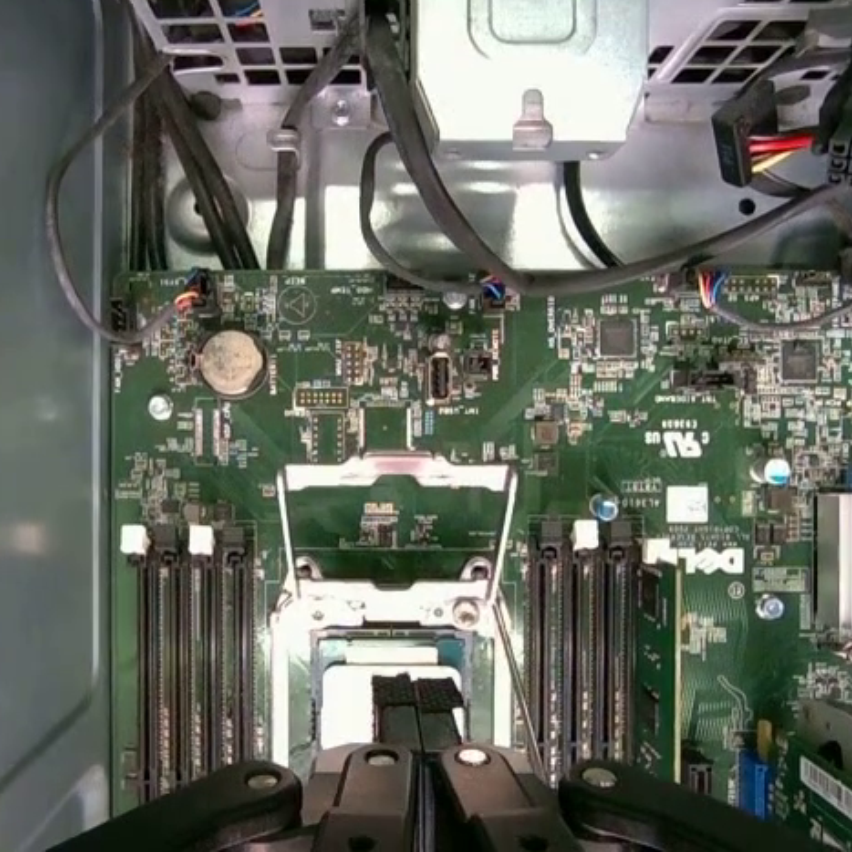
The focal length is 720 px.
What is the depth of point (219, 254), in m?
0.242
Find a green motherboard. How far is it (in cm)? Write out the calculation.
Pixel: (668, 442)
Edges: (115, 539), (814, 547)
Span in pixels = √((814 − 115)² + (547 − 539)²) = 699 px
Actual span ≈ 21.8 cm
Distance from the camera = focal length × actual span / span in pixels = 720 × 21.8 / 699 = 22.5 cm
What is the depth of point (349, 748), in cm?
11.6
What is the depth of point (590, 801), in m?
0.102
